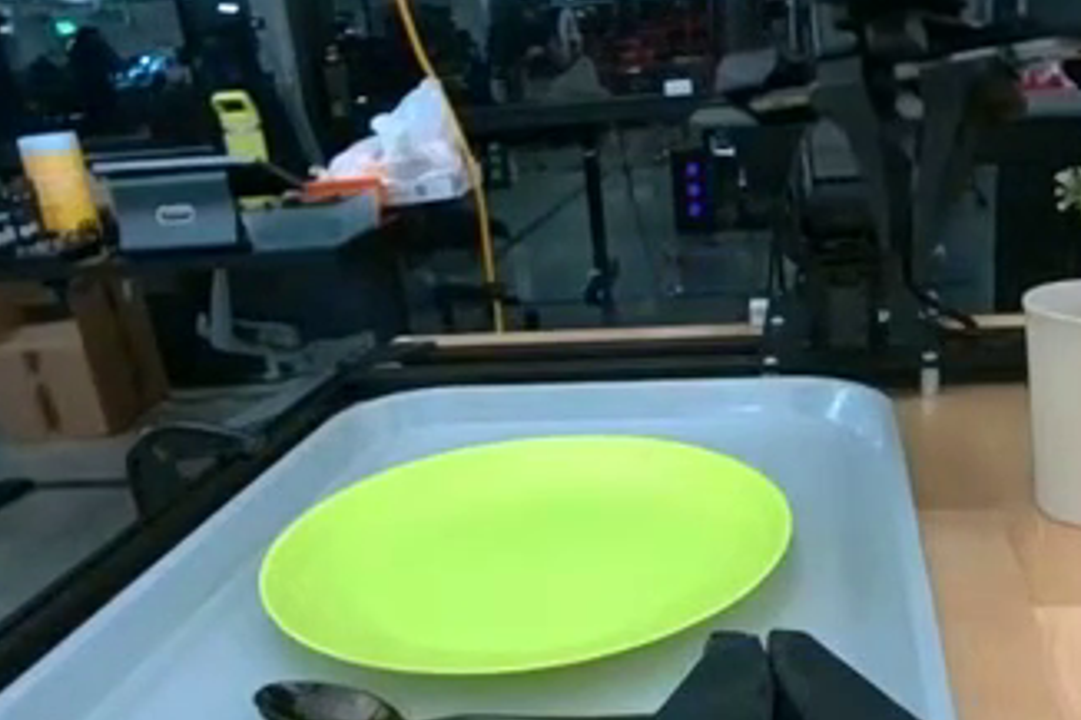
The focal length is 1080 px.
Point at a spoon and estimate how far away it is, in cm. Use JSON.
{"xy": [333, 715], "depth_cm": 39.1}
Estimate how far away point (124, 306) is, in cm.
350.4
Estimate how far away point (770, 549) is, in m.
0.484
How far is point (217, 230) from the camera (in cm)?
205.9
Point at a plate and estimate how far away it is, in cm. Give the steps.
Pixel: (525, 552)
Edge pixels: (260, 592), (792, 516)
Apparent span = √((792 − 260)² + (592 − 516)²) = 537 px
True span ≈ 24.3 cm
Depth = focal length × true span / apparent span = 1080 × 24.3 / 537 = 48.9 cm
